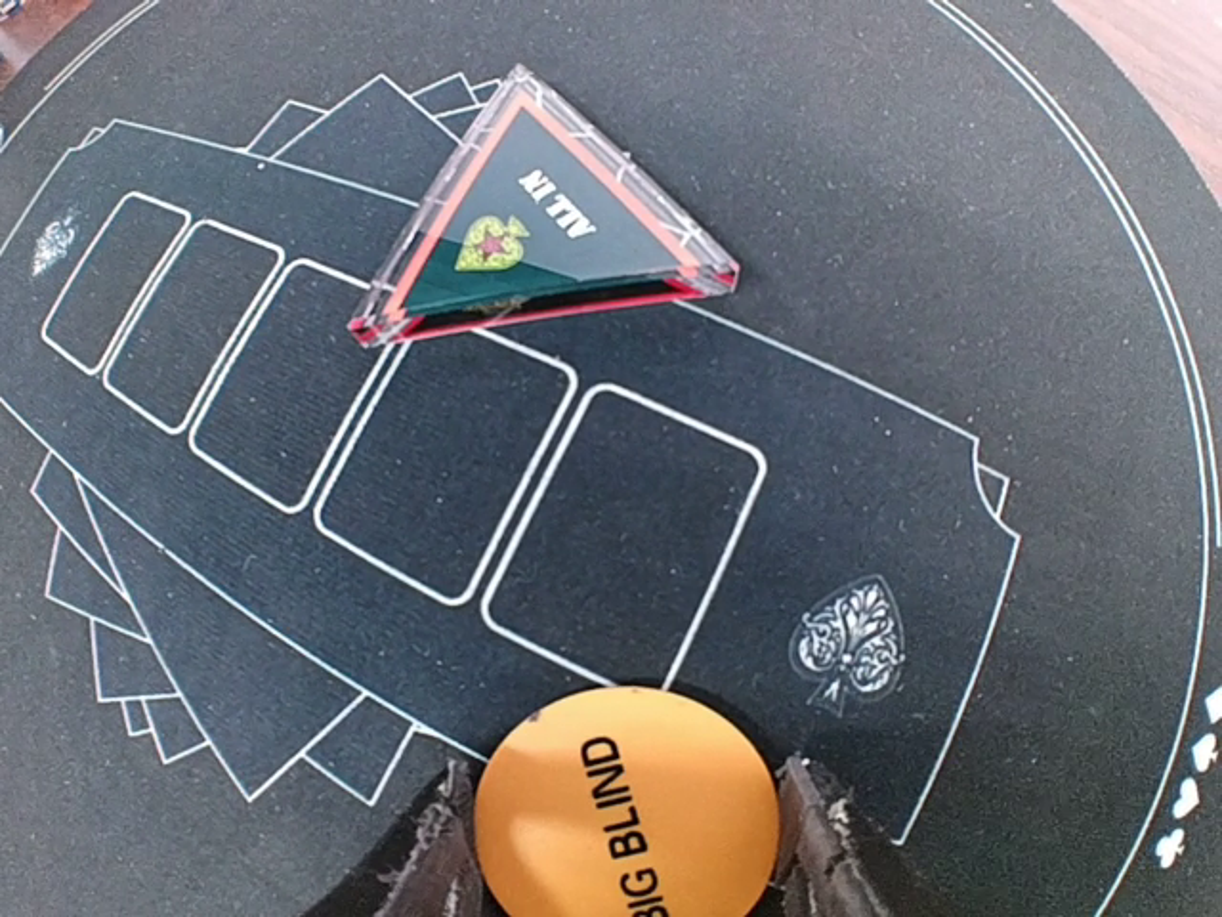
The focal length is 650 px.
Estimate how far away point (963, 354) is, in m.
0.11
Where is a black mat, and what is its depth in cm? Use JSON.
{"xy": [995, 251], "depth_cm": 11.8}
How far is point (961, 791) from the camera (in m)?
0.09
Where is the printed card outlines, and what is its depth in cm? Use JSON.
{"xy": [438, 470], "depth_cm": 10.9}
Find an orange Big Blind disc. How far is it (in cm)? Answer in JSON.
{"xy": [627, 799], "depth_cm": 8.8}
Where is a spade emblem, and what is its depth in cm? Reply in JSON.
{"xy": [850, 642], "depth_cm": 9.9}
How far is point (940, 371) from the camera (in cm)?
11.1
